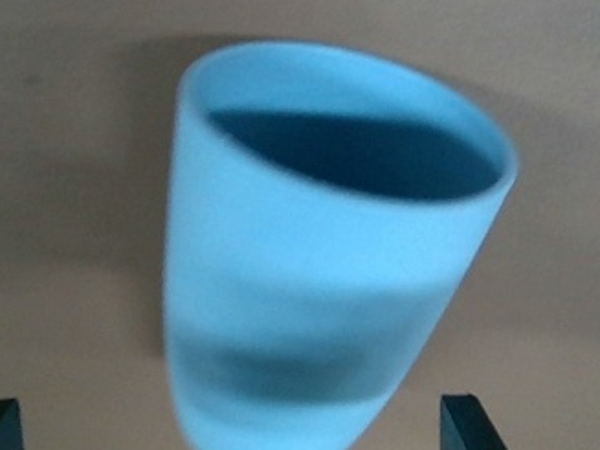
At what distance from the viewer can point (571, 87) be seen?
7.84 inches

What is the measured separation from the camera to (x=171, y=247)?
0.187 meters

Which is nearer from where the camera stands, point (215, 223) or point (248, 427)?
point (215, 223)

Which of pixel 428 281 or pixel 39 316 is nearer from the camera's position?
pixel 428 281

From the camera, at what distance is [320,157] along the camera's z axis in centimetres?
20.6

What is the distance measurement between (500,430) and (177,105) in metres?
0.166

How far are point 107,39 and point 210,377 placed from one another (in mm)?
96

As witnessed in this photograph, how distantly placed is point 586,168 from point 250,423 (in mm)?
122

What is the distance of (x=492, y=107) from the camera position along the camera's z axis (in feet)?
0.664

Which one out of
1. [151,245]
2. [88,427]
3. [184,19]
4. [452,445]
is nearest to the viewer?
[452,445]

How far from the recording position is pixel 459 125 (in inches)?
7.89

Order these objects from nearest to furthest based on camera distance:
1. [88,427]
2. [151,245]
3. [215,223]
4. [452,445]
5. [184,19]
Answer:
[452,445], [215,223], [184,19], [151,245], [88,427]

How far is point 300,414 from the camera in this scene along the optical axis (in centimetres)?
18.9

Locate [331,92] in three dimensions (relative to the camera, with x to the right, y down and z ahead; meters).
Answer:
(0.009, -0.037, 0.197)

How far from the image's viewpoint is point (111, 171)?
21.3 cm

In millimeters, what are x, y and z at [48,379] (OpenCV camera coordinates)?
(-90, 54, 256)

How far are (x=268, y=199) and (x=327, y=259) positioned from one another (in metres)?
0.019

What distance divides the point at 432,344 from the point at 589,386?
0.060 metres

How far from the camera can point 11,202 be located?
0.720ft

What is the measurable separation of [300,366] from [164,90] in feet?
0.279

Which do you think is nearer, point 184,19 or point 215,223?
point 215,223

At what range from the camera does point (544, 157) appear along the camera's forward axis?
21.1 centimetres

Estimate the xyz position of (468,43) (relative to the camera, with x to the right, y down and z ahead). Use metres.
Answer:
(0.046, -0.050, 0.193)
